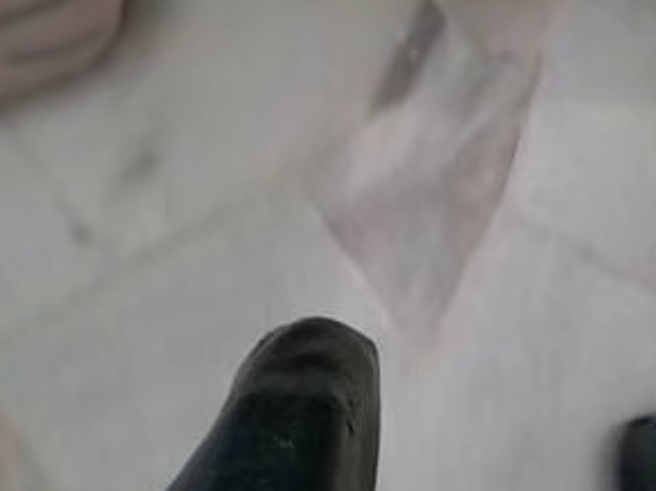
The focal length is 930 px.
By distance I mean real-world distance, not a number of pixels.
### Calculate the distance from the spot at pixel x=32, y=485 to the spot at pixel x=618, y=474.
444 millimeters

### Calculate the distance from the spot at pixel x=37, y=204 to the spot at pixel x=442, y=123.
324 millimeters

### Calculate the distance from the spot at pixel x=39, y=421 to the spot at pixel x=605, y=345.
434 millimeters

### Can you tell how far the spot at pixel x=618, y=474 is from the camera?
612 millimeters

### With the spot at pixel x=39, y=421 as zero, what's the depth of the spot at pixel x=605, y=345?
-108 millimeters

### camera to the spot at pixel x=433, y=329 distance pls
662 millimeters

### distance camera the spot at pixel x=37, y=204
757 millimeters

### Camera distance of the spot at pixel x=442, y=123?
681 millimeters

